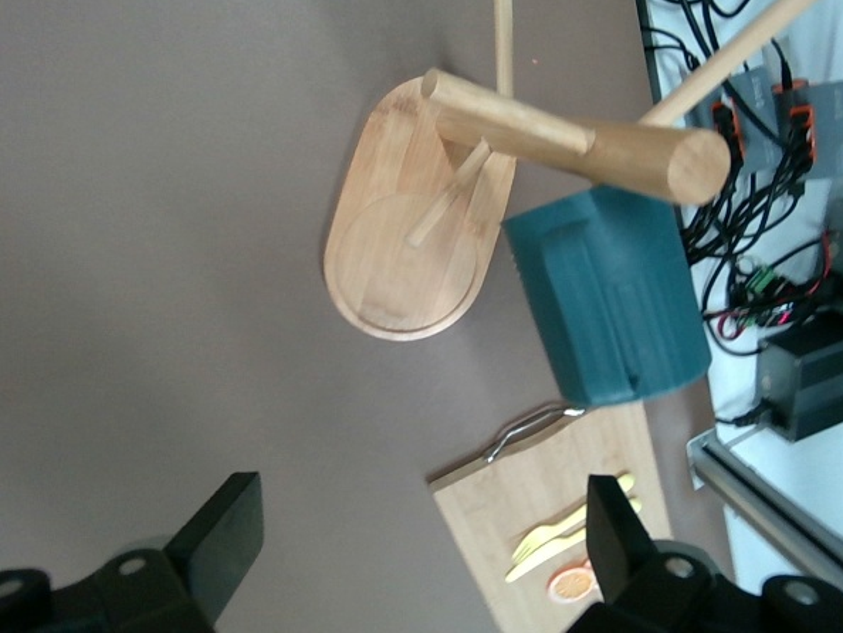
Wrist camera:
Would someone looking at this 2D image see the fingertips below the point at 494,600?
no
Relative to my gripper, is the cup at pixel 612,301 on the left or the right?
right
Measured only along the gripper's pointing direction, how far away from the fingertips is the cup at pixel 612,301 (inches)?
2.9
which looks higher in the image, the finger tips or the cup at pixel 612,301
the cup at pixel 612,301
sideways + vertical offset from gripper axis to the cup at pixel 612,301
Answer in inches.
2.9 to the right / 2.2 up
